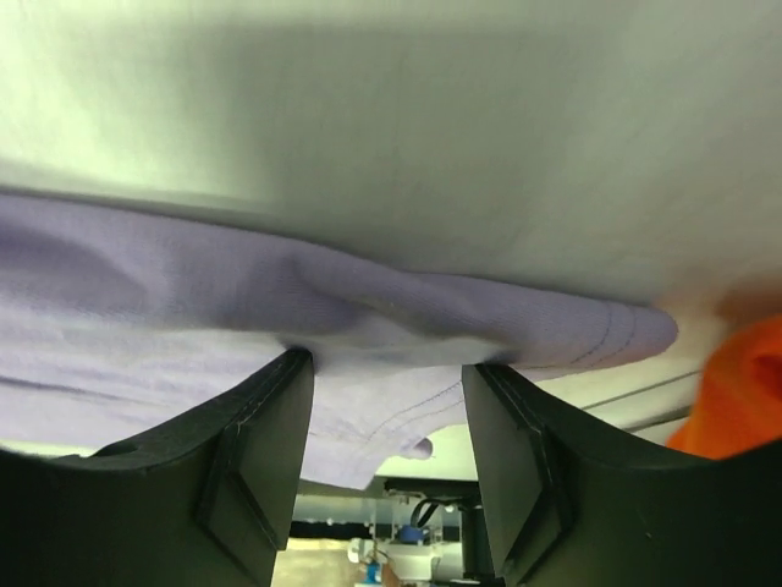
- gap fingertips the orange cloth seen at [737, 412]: 9.3 centimetres
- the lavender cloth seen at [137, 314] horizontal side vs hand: left
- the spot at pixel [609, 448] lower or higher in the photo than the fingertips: lower
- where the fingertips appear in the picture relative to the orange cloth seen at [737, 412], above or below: above
